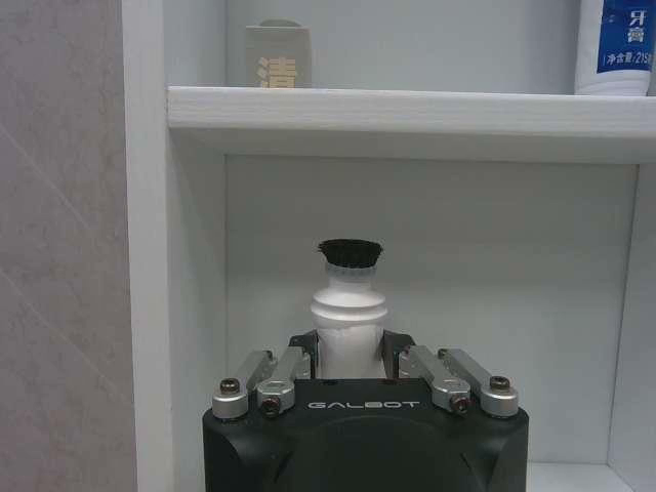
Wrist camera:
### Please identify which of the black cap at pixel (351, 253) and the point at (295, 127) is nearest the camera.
The point at (295, 127).

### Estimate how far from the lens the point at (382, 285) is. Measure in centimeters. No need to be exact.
27 centimeters.

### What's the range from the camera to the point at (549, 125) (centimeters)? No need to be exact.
17 centimeters.

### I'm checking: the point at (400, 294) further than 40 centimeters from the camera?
No.

